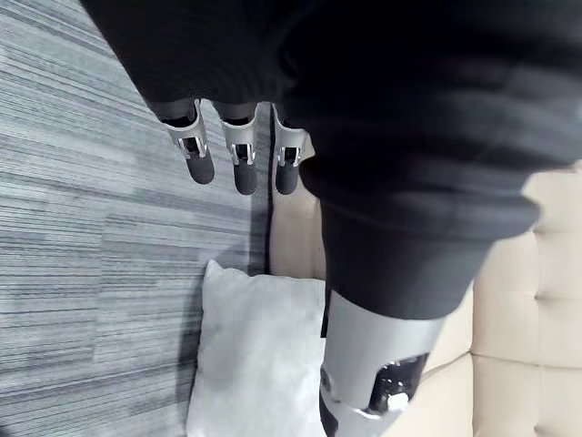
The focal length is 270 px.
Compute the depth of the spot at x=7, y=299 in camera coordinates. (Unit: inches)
approx. 16.5 in
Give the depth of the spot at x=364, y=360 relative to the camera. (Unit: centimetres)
approx. 7.2 cm
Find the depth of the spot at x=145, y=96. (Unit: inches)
approx. 3.8 in
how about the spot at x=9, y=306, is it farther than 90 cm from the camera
no
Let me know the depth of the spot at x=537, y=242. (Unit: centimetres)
approx. 82.6 cm
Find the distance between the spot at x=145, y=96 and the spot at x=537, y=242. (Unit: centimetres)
approx. 106.6 cm
